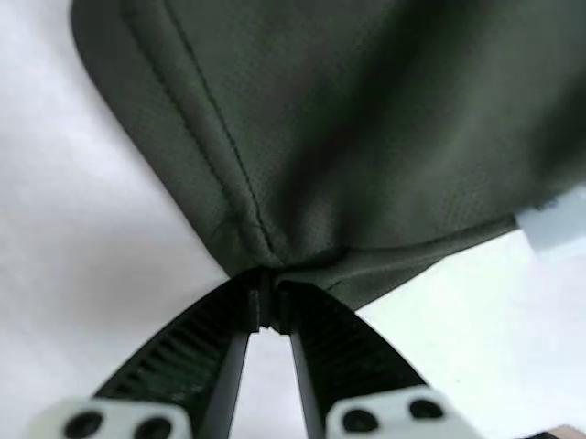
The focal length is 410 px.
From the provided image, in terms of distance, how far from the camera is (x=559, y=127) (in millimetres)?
100

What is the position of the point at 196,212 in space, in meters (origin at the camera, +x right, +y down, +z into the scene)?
(-0.026, -0.002, 0.108)

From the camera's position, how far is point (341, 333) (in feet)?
0.313

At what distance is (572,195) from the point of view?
0.109 meters

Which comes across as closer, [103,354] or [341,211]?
[341,211]

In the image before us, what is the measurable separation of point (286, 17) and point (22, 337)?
0.390ft

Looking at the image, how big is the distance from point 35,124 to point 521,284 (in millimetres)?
136

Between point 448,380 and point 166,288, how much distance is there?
9.8 cm

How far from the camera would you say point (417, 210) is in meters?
0.107

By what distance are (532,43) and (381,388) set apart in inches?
3.15

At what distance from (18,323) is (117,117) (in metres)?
0.073

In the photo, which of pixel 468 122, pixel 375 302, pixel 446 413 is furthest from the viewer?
pixel 375 302

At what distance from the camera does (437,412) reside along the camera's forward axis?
7.2 centimetres

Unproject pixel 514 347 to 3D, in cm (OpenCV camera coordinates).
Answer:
(7.1, 4.1, 13.4)

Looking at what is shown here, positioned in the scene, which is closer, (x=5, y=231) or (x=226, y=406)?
(x=226, y=406)

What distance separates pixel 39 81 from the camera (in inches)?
3.62

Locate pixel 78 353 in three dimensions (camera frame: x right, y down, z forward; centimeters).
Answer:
(-6.7, 4.2, 12.9)

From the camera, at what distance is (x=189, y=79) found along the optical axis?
9.3 centimetres

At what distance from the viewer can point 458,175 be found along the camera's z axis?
0.343 ft

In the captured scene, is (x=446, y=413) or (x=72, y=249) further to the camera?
(x=72, y=249)

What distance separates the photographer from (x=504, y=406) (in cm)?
14.7

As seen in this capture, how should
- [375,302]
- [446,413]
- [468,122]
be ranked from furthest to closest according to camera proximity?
[375,302] → [468,122] → [446,413]
